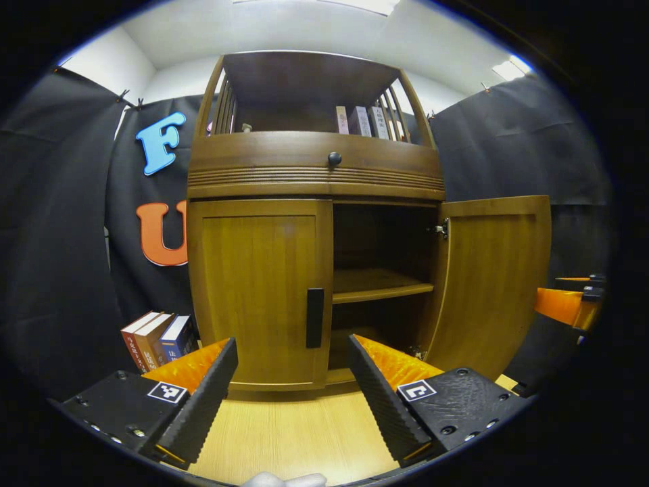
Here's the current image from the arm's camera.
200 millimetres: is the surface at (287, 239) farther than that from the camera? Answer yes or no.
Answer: Yes.
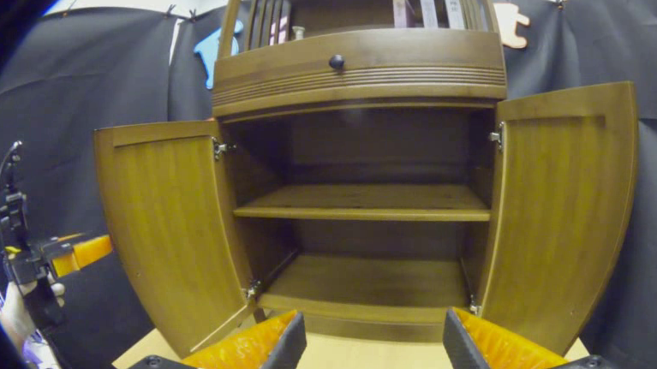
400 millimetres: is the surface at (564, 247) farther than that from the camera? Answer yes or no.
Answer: No.
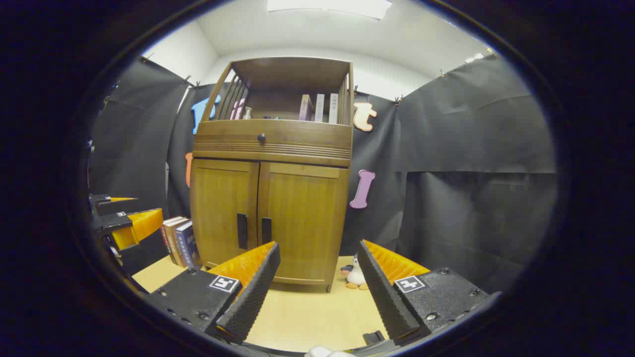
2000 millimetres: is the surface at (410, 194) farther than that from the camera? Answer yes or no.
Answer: No.
